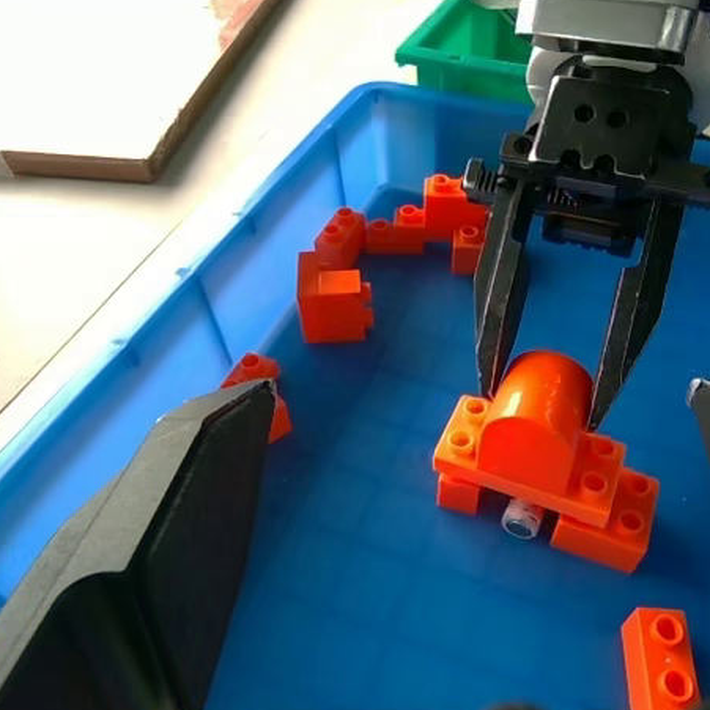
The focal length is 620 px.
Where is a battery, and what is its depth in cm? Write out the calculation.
Location: (523, 520)
Edge pixels: (504, 512), (539, 529)
Span in pixels = √((539 − 504)² + (529 − 512)²) = 39 px
True span ≈ 1.4 cm
Distance from the camera = focal length × true span ÷ span in pixels = 620 × 1.4 ÷ 39 = 22.3 cm
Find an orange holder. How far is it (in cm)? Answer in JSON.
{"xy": [543, 405], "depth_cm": 18.2}
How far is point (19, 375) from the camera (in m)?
0.268
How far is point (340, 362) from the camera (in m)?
0.272
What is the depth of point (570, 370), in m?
0.192
